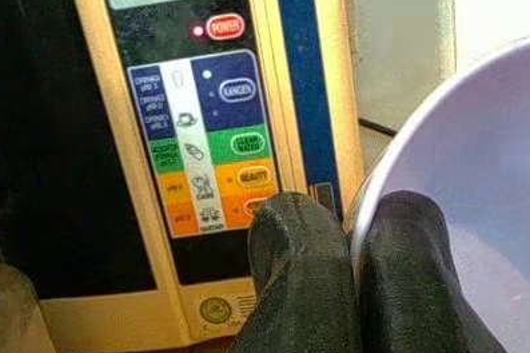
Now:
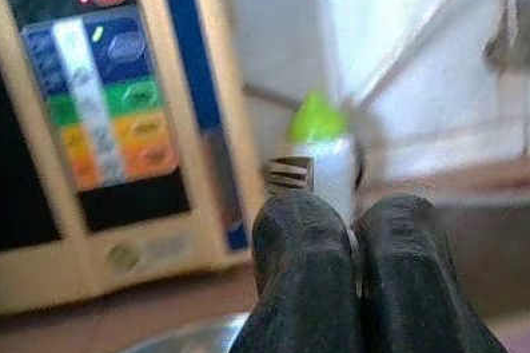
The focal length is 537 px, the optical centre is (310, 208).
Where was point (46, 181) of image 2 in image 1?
[142, 226]
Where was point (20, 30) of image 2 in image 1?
[126, 70]
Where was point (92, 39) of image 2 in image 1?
[200, 81]
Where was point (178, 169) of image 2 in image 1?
hidden
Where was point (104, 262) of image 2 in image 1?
[196, 314]
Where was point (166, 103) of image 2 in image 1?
[275, 150]
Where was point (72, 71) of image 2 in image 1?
[177, 114]
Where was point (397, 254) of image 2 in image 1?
on the gripper
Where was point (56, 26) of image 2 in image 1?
[164, 67]
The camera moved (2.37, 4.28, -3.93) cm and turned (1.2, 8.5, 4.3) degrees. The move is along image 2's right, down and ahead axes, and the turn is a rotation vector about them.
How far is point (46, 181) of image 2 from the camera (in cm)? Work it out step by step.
Match in image 1: (142, 226)
Lens distortion: small
With the camera's turn undone = (142, 226) rotated by (-1.2, -8.5, -4.3) degrees = (52, 255)
Parallax in y = 255 - 181 = 74 px
Pixels from centre = 255 - 208 = 47 px
Depth = (focal length · move down - pixels from centre · move ahead) / parallax = (537 · 4.28 - 47 · (-3.93)) / 74 = (2298.36 - (-184.71)) / 74 = 2483.07 / 74 = 33.6 cm
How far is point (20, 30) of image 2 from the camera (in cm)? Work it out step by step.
Match in image 1: (126, 70)
Lens distortion: small
With the camera's turn undone = (126, 70) rotated by (-1.2, -8.5, -4.3) degrees = (22, 91)
Parallax in y = 91 - 30 = 61 px
Pixels from centre = 91 - 208 = -117 px
Depth = (focal length · move down - pixels from centre · move ahead) / parallax = (537 · 4.28 - (-117) · (-3.93)) / 61 = (2298.36 - 459.81) / 61 = 1838.55 / 61 = 30.1 cm
